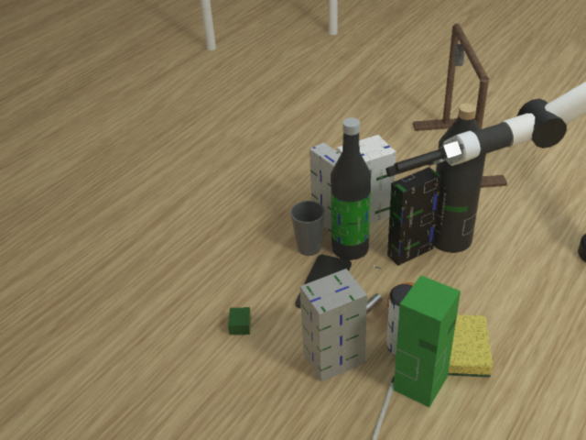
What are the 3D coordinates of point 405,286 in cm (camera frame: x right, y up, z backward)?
(18.6, -11.0, -117.5)

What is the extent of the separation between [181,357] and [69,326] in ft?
0.770

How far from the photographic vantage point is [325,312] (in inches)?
42.99

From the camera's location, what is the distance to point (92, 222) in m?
1.551

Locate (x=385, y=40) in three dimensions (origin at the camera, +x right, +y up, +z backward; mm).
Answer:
(281, 542, -2143)

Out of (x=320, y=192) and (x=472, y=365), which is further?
(x=320, y=192)

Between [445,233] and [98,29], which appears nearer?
[445,233]

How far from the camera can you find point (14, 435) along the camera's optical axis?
1147 millimetres

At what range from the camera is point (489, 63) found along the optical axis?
2.006m

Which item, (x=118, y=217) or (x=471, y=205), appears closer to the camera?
(x=471, y=205)

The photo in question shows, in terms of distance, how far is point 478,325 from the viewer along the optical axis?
1239 millimetres

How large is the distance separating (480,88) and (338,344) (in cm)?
61.9

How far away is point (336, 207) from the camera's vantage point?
4.430 ft

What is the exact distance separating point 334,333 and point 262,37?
4.306 feet

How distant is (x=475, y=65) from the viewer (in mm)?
1452

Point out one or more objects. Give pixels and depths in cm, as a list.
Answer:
- block (239, 321): 127.8 cm
- sponge (471, 347): 120.3 cm

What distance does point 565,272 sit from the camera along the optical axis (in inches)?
53.87

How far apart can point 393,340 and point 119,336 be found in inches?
19.56
